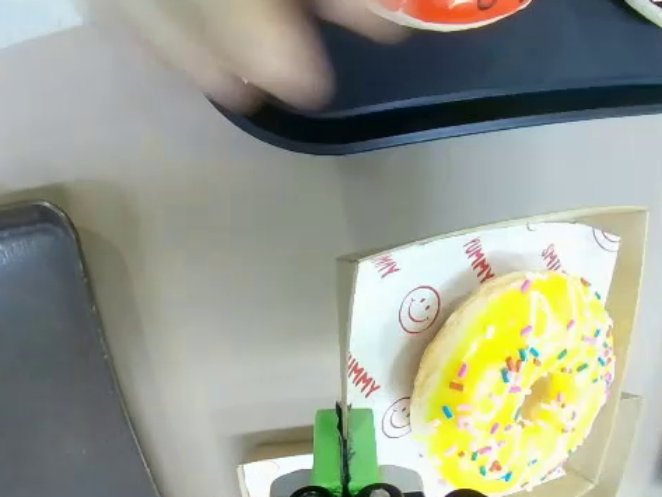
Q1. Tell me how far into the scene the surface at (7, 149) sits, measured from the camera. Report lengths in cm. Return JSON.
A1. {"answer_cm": 29.2}

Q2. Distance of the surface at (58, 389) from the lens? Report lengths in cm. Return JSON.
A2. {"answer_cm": 33.8}

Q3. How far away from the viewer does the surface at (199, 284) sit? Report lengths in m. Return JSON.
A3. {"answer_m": 0.330}

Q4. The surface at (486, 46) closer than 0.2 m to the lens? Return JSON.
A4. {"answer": false}

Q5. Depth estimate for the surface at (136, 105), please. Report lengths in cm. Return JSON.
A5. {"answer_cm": 29.5}

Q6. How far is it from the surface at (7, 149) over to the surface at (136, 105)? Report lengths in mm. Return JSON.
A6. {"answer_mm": 99}

